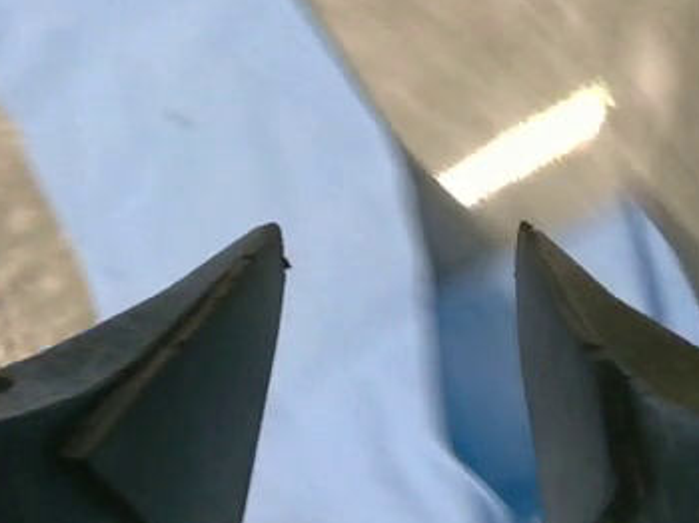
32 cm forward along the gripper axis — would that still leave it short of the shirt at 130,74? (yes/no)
no
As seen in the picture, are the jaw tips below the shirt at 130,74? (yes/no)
yes
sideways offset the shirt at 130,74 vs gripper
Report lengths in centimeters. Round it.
left: 11 cm
